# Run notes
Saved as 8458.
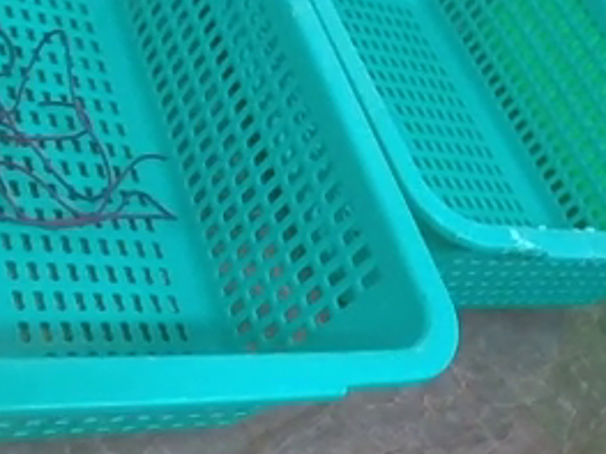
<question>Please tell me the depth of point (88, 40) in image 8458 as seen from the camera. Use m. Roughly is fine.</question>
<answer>~0.49 m</answer>
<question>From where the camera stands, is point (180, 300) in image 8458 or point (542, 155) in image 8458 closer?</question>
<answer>Point (180, 300) in image 8458</answer>
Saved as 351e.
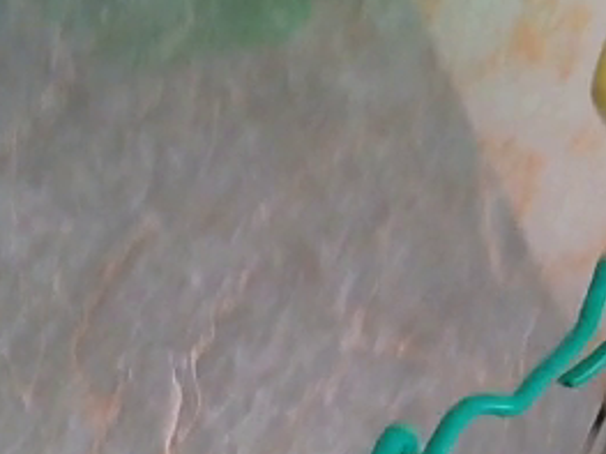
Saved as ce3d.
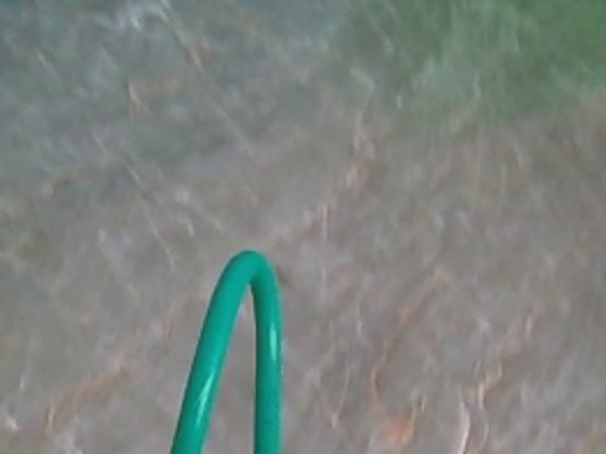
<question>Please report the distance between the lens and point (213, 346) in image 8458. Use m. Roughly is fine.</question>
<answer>~0.40 m</answer>
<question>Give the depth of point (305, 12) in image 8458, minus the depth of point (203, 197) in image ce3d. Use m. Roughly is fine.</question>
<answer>0.12 m</answer>
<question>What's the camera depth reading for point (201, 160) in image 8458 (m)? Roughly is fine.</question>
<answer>~0.44 m</answer>
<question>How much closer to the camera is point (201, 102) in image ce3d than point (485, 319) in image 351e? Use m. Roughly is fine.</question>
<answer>0.14 m</answer>
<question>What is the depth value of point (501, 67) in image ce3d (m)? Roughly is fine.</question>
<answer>~0.41 m</answer>
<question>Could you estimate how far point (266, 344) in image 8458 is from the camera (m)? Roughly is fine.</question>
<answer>~0.38 m</answer>
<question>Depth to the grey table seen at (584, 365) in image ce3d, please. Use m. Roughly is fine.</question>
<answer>~0.36 m</answer>
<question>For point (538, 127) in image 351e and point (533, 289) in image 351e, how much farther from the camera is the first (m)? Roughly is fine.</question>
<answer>~0.09 m</answer>
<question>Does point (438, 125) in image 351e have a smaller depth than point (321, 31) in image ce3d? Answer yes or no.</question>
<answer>No</answer>
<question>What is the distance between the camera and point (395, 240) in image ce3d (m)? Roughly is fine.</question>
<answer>~0.33 m</answer>
